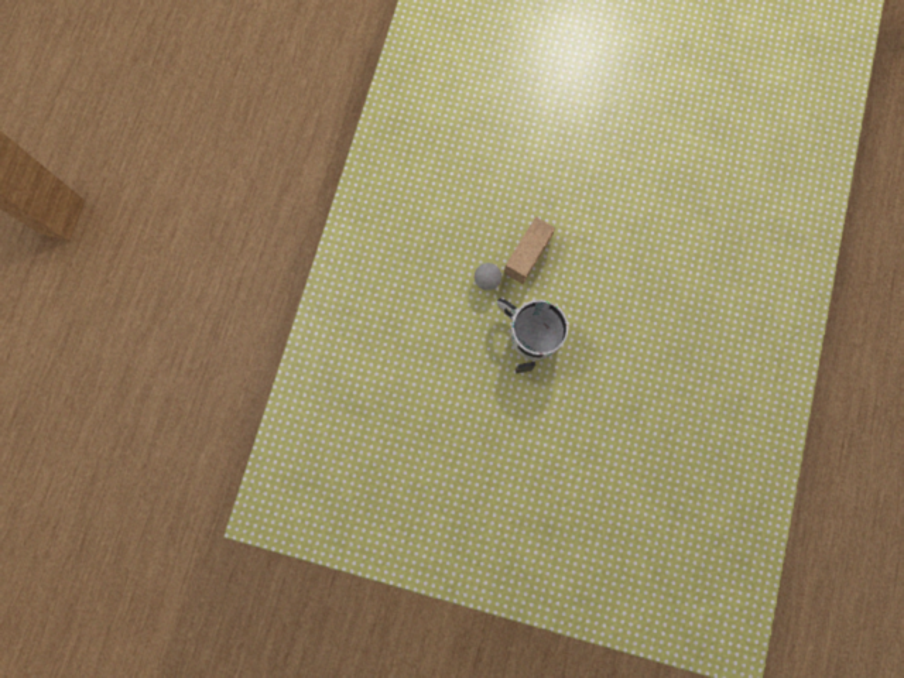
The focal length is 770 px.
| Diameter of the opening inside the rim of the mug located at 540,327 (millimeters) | 77 |
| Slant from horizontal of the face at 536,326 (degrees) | 0 |
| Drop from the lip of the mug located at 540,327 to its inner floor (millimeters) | 69 |
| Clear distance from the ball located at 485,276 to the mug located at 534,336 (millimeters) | 25 |
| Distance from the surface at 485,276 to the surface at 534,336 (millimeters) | 123 |
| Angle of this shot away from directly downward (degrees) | 12 |
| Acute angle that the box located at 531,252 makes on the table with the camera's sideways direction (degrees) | 59 |
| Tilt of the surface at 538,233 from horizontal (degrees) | 1 |
